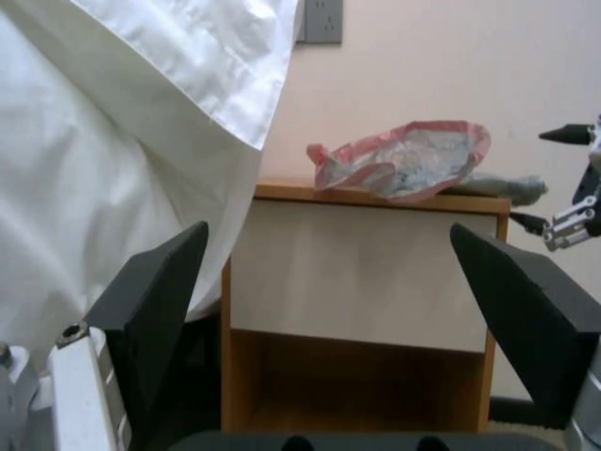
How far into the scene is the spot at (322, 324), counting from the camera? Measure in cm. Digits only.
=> 43.8
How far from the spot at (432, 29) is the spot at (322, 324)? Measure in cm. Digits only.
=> 57.6
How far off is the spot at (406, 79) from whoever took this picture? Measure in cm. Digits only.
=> 70.7
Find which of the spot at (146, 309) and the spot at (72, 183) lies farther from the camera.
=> spot at (72, 183)
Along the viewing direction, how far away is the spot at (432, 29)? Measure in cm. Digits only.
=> 69.3
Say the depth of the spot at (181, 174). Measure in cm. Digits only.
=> 28.5
